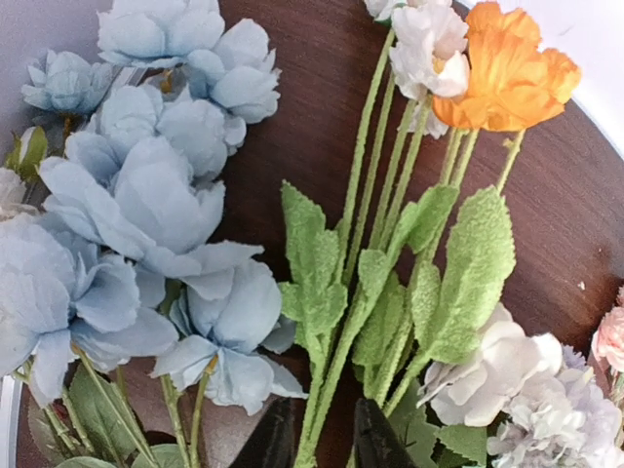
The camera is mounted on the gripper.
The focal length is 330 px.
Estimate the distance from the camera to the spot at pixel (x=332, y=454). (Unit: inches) That's 6.4 in.
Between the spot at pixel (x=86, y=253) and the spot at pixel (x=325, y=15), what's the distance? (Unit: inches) Looks like 7.5 in.
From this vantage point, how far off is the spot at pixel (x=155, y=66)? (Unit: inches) Somewhere near 4.2 in.
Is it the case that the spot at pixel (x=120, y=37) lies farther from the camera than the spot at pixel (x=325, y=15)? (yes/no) No
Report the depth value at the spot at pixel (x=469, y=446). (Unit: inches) Maybe 4.0 in.
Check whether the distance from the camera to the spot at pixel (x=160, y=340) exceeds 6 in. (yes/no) No
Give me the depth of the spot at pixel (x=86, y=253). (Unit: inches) The depth is 3.4 in.
